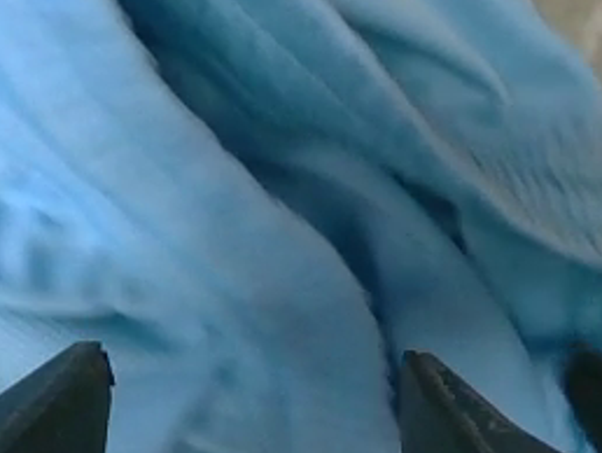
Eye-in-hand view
* **the fabric at (248, 232) depth (from camera):** 18 cm
* **camera depth of point (124, 363):** 21 cm
* **camera distance point (477, 269) minus point (297, 274):** 5 cm
* **camera depth of point (365, 265):** 23 cm
* **point (467, 12) to point (348, 96) depth separation:** 3 cm
* **point (386, 381) distance to camera:** 22 cm
* **the fabric at (248, 232) to point (386, 381) dist:** 6 cm
